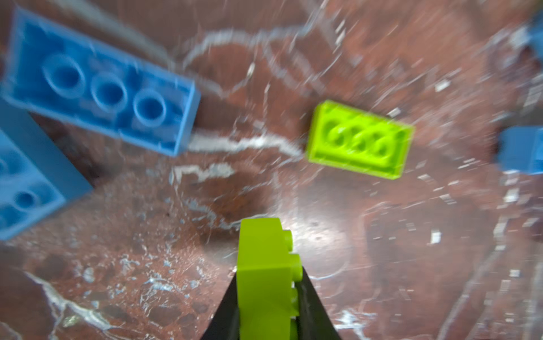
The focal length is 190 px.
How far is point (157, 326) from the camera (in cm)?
12.7
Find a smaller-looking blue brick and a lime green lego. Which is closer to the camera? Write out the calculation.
Smaller-looking blue brick: pixel (57, 184), depth: about 8.8 cm
Lime green lego: pixel (359, 142), depth: about 12.1 cm
Compare the depths: 8.8 < 12.1
Closer: smaller-looking blue brick
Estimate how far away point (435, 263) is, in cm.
16.7
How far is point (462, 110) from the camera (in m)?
0.14
